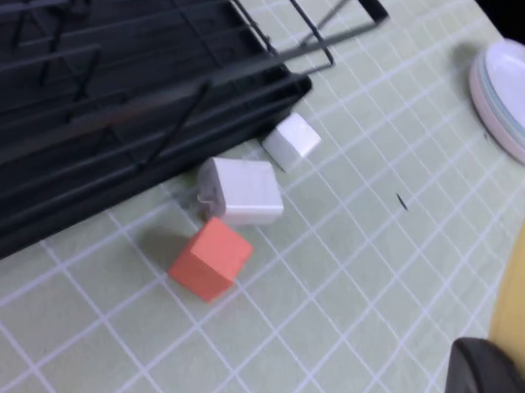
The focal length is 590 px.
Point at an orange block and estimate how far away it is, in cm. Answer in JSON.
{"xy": [211, 259], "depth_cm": 36.8}
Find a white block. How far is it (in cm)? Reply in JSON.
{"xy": [242, 189], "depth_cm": 41.5}
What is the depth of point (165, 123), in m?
0.419
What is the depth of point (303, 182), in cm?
49.4
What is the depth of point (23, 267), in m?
0.342
